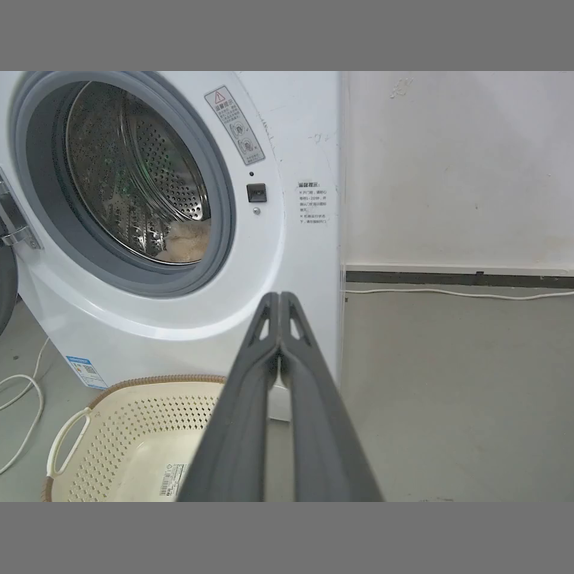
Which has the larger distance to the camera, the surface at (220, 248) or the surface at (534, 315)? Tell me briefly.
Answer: My answer is the surface at (534, 315).
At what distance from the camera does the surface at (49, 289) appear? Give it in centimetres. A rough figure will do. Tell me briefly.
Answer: 50 cm, roughly.
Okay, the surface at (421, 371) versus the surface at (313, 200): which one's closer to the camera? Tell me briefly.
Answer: Closer: the surface at (313, 200)
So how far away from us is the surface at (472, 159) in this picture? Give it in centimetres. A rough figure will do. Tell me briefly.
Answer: 73 cm or so.
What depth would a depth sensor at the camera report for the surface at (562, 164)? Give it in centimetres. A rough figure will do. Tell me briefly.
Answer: 69 cm.
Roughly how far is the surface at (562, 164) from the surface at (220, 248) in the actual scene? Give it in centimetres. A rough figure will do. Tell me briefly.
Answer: Estimated: 84 cm.
